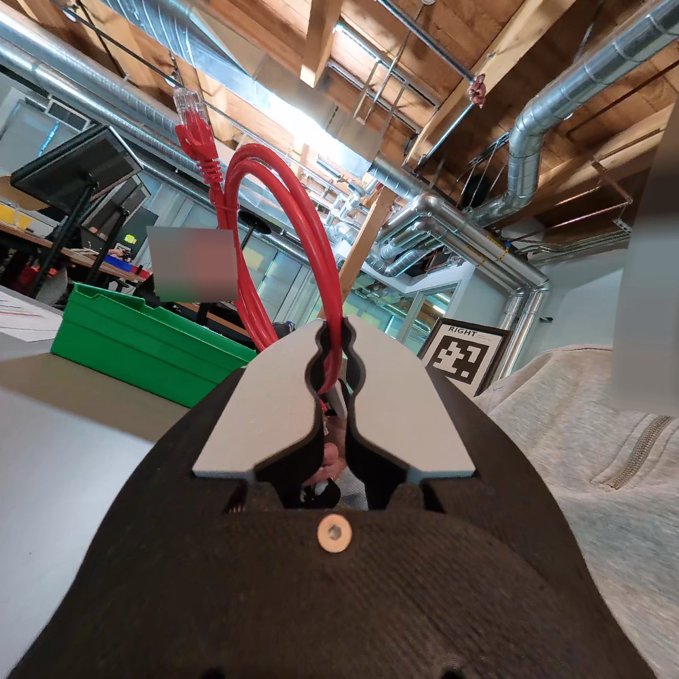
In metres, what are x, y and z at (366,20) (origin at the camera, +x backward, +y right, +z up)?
(-2.307, 0.222, 2.585)

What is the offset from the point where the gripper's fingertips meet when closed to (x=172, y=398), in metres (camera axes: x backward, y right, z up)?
(-0.281, -0.249, -0.098)

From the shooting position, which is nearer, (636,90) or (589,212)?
(636,90)

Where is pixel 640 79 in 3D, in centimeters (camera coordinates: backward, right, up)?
(-190.3, 201.4, 173.7)

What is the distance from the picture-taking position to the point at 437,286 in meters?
3.85

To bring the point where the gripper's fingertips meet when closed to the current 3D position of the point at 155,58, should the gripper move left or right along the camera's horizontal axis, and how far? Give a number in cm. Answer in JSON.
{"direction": "left", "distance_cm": 244.2}

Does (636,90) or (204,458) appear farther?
(636,90)

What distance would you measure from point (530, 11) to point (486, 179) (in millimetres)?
1543

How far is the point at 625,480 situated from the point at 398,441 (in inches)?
11.50

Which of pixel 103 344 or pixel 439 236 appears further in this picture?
pixel 439 236

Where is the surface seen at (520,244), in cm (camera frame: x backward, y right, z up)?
(-323.5, 205.8, 107.8)

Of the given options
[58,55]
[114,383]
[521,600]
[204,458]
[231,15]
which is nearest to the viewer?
[521,600]

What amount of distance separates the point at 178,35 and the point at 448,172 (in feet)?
9.09

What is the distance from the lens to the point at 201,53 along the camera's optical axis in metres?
2.24

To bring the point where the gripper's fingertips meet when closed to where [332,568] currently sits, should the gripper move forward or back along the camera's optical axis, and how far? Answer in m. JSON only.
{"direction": "back", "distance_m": 0.099}

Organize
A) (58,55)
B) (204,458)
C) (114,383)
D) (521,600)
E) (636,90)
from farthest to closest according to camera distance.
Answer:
(58,55) > (636,90) > (114,383) > (204,458) > (521,600)

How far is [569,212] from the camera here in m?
2.99

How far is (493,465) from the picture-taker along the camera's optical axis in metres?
0.07

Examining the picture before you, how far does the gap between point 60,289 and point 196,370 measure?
9.855 ft

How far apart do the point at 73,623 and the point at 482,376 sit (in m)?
0.94

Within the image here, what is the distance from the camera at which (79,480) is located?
21.2 cm

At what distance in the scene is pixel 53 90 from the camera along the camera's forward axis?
174.72 inches

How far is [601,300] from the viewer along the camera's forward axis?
8.118 feet

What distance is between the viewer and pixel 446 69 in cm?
238.5

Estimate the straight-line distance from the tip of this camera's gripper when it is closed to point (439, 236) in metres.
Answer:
3.07

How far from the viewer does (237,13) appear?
8.823 feet

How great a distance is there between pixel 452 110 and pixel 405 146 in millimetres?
971
